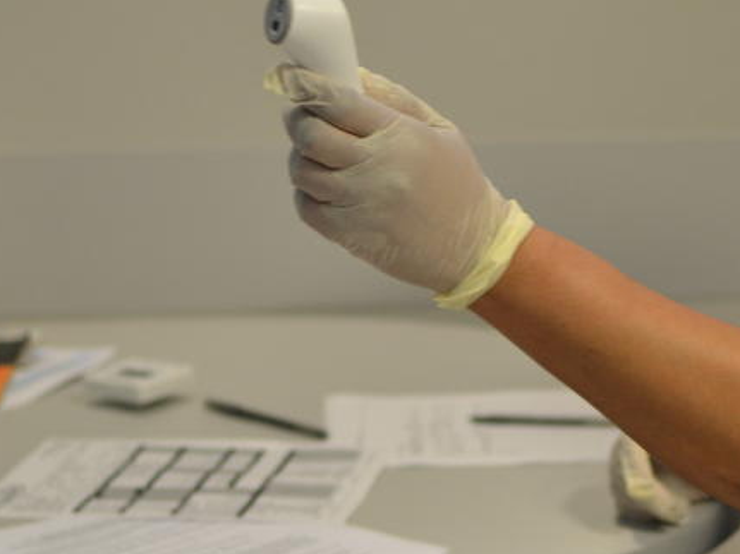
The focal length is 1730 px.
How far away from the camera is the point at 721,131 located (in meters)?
2.21

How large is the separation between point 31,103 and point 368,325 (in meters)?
0.51

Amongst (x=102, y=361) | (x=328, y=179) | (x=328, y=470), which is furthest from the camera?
(x=102, y=361)

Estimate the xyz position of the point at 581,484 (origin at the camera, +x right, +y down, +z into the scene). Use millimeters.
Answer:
(184, 181, 1498)

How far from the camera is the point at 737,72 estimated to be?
2.19 m

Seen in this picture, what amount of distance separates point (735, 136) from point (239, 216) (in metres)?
0.64

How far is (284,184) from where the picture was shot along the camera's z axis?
2.20m

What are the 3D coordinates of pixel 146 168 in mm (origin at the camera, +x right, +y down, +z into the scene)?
(-282, -136, 2193)

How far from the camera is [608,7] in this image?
2178 mm

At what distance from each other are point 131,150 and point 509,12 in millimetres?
506

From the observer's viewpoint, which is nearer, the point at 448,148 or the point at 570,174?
the point at 448,148

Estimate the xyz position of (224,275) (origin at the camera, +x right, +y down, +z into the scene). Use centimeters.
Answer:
(-19, 0, 222)

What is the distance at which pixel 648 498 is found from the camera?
136 cm

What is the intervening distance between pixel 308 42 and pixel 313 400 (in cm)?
82

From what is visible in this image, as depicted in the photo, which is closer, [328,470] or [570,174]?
[328,470]

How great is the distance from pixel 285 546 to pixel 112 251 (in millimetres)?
938

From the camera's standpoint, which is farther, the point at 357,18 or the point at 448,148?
the point at 357,18

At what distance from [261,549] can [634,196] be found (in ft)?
3.35

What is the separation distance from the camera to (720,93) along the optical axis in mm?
2198

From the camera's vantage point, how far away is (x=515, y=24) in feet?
7.15

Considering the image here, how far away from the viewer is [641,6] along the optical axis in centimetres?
218

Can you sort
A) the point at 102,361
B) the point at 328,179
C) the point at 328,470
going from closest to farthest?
the point at 328,179
the point at 328,470
the point at 102,361

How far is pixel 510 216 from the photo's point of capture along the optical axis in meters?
1.07
